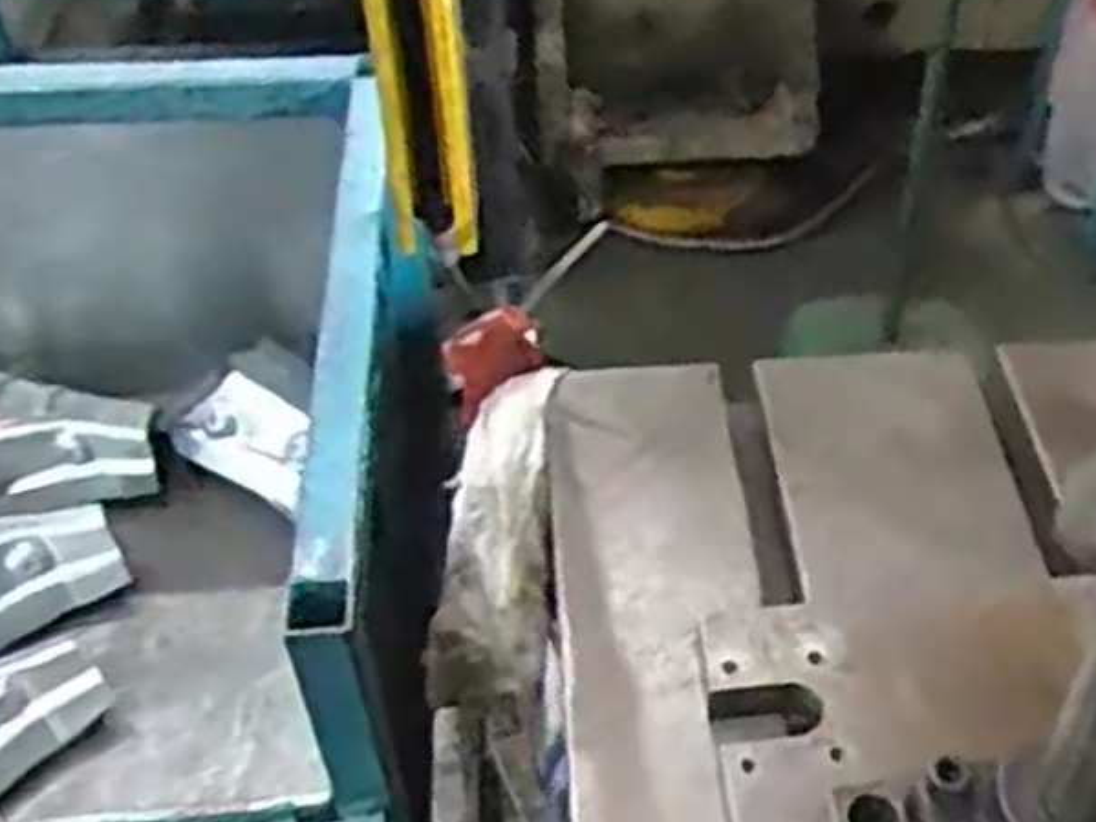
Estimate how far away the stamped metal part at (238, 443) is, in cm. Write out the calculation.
Endpoints: (167, 427), (299, 500)
True size: about 15.1 cm
Apparent size = sqrt((299 - 167)^2 + (500 - 427)^2) = 151 px
Focal length: about 1340 px
Depth = focal length * true size / apparent size = 1340 * 15.1 / 151 = 134.0 cm
